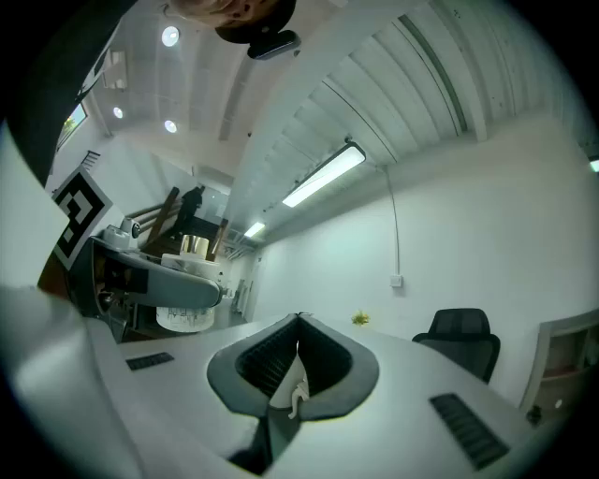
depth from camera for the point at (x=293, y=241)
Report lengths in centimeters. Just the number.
255.9
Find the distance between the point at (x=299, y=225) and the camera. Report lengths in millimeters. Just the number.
2606
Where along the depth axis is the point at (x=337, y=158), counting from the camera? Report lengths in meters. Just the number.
1.116
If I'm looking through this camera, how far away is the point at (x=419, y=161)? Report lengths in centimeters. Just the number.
104.8
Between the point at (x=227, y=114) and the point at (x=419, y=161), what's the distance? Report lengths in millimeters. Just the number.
2682
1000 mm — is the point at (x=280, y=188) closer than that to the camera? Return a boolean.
false
